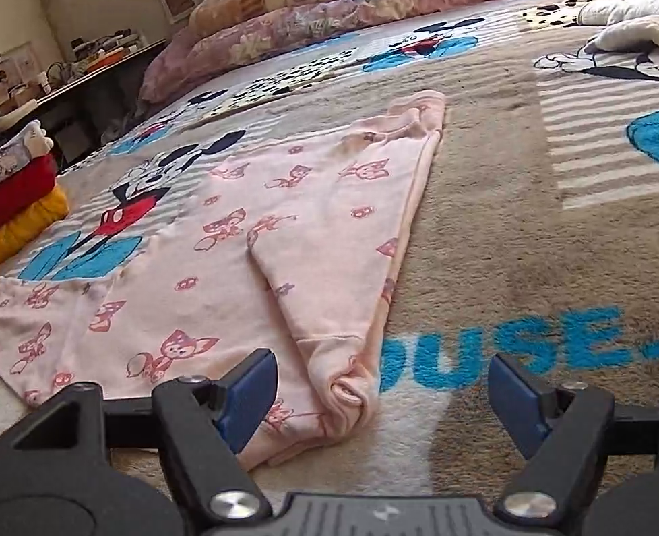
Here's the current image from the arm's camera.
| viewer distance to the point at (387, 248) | 25.5 centimetres |
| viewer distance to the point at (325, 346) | 20.1 centimetres |
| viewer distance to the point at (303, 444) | 17.4 centimetres |
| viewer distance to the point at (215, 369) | 22.6 centimetres |
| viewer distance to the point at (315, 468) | 16.9 centimetres |
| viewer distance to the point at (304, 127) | 53.3 centimetres |
